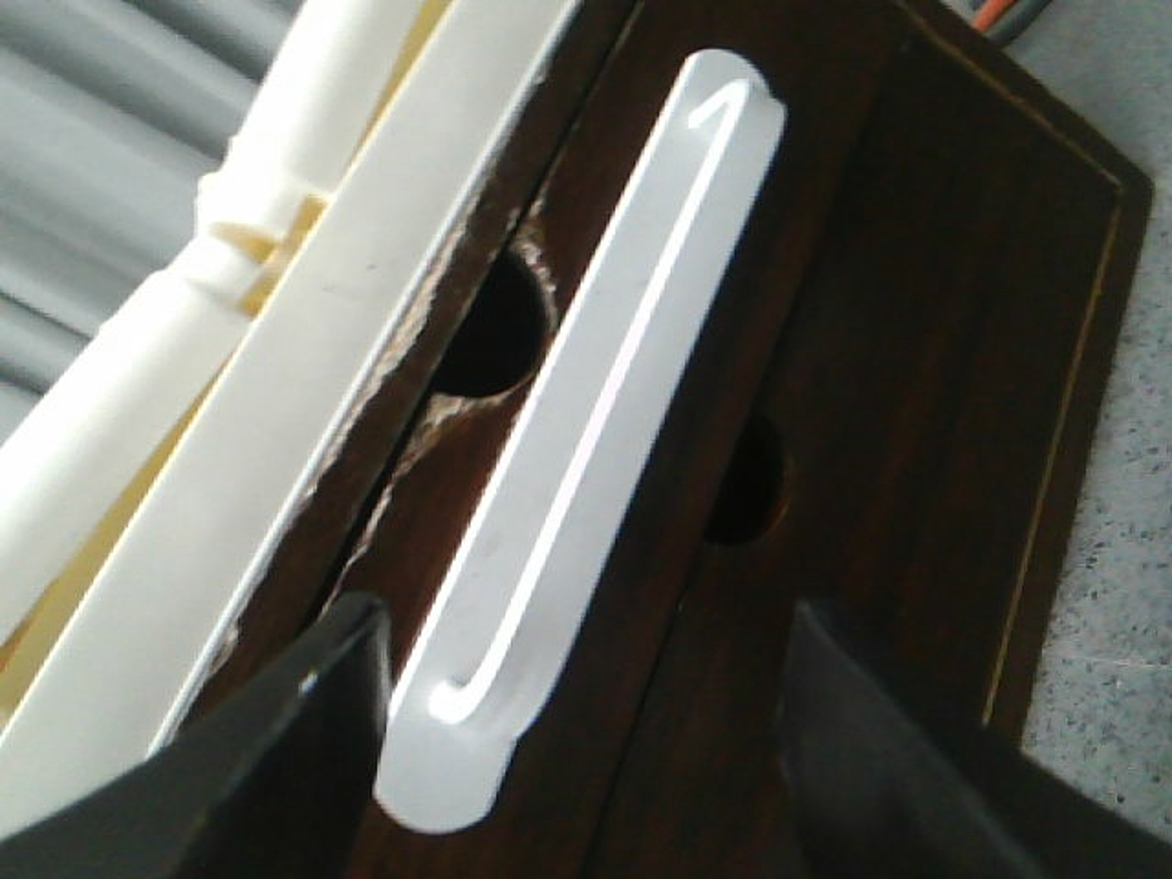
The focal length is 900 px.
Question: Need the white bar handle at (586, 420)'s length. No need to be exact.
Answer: The longest side of the white bar handle at (586, 420) is approximately 19 cm.

